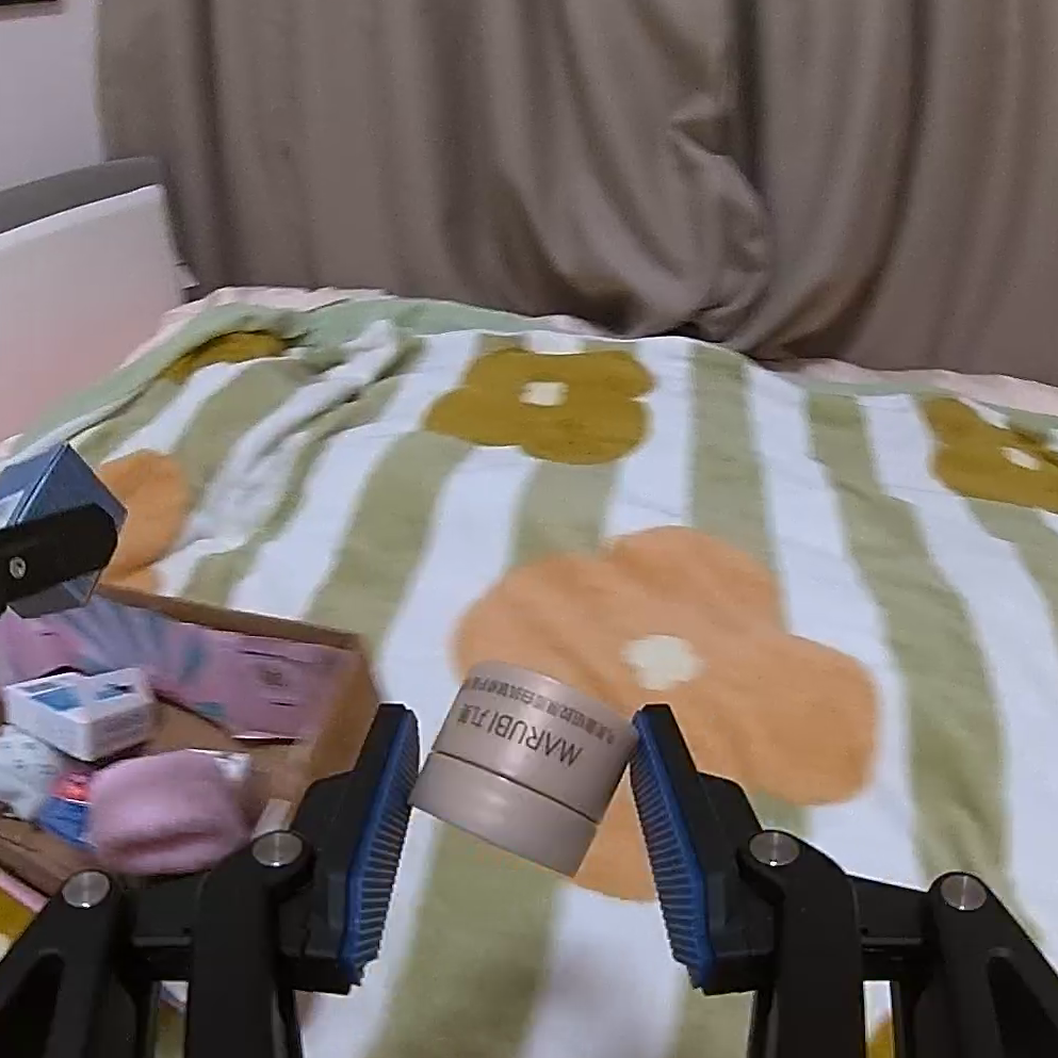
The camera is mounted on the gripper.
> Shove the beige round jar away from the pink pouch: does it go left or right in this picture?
right
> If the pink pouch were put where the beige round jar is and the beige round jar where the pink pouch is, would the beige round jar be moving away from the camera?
yes
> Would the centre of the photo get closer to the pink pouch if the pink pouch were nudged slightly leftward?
no
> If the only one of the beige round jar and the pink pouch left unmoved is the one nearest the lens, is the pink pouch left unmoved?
no
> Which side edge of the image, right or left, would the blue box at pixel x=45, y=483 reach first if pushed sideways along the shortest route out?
left
